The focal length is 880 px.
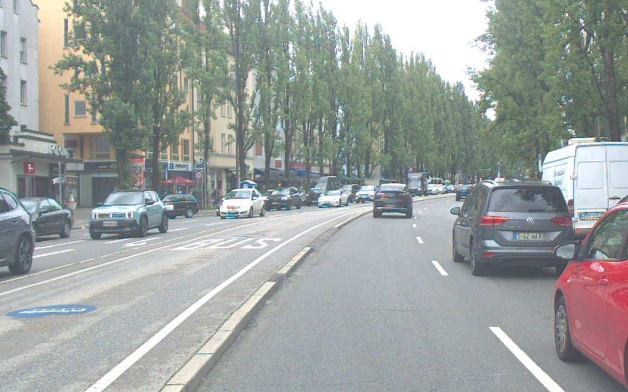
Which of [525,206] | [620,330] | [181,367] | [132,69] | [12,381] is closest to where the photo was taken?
[620,330]

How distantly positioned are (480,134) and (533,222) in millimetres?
52000

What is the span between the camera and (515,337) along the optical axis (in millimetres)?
8767

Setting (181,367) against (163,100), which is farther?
(163,100)

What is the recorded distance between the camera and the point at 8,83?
2688 inches

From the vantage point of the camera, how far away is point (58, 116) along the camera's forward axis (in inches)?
2996

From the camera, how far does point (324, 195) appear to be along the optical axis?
74.1m

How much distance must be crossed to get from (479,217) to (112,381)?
9432 mm

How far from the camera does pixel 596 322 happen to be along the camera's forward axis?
6.71 meters

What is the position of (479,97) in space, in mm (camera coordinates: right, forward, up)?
(11747, 61308, 6651)

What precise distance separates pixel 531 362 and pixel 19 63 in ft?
224

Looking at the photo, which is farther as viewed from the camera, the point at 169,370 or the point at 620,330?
the point at 169,370

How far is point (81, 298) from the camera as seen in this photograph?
1132cm

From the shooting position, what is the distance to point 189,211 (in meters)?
55.3

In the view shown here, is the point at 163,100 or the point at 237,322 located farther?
the point at 163,100

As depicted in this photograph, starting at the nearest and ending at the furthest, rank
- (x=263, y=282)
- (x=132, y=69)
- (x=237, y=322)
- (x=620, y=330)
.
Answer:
(x=620, y=330) → (x=237, y=322) → (x=263, y=282) → (x=132, y=69)

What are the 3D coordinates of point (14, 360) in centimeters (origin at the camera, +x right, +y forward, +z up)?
(-242, 731, -127)

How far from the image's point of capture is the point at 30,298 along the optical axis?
11628mm

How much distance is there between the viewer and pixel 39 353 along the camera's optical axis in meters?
7.60

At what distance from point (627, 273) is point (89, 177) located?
75.6 m

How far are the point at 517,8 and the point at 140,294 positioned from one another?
3657cm

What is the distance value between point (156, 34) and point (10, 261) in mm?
44890

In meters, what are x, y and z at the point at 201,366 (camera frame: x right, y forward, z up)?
(-0.87, 6.95, -1.27)
